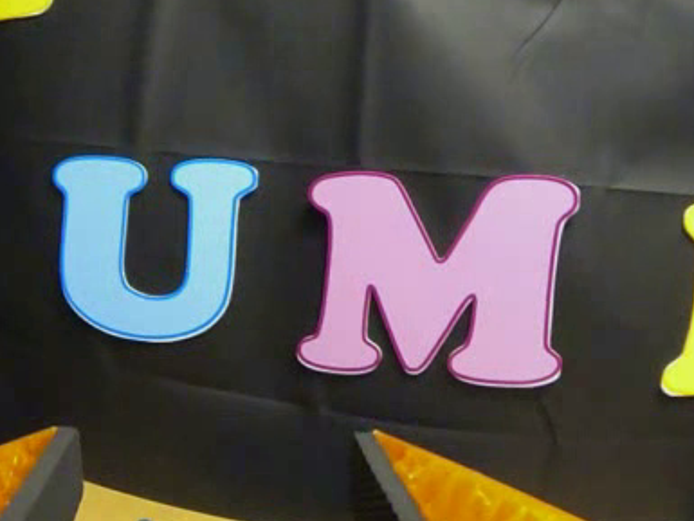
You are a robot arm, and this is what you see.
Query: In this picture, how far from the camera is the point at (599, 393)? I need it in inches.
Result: 28.8
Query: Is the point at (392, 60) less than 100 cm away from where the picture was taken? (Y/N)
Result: Y
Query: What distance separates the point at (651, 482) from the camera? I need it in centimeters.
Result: 72.6
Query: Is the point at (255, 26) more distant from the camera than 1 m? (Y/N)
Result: N
